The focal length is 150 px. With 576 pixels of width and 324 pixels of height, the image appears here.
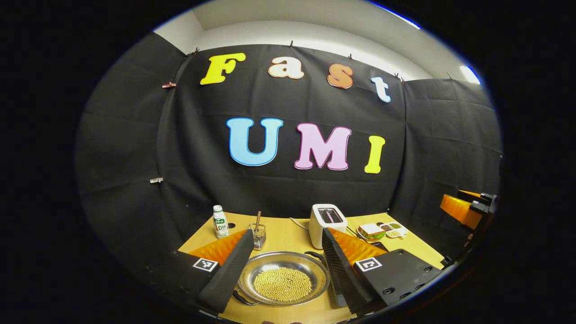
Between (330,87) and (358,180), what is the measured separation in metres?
0.773

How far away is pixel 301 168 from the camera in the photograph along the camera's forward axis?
0.889 metres

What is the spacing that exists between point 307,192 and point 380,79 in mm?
1270

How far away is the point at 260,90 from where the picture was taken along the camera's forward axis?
2.625ft

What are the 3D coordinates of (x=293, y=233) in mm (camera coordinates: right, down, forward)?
(31, 399, 662)

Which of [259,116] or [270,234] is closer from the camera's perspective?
[270,234]

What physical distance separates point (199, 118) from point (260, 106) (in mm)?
419

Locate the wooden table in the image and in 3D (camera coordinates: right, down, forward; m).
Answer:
(288, 238), at (0.003, 0.405, 0.612)

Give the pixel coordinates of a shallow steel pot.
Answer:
(283, 281)

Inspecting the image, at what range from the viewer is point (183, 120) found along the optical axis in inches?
29.18

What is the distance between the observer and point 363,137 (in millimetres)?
896

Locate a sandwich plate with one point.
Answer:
[371,231]

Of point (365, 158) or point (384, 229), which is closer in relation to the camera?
point (384, 229)

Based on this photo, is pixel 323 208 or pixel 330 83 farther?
pixel 330 83

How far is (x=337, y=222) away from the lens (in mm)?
529

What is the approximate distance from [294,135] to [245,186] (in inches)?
18.85

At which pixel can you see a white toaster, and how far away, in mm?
[327,222], 528 mm

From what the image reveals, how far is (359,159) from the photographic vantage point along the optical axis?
0.910 metres

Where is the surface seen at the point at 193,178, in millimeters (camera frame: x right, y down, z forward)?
(-617, 105, 795)

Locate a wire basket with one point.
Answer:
(258, 234)

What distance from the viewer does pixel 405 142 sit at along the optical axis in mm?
925

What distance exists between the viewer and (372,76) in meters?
0.855

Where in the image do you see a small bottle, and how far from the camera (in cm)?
(220, 222), 51.3 cm
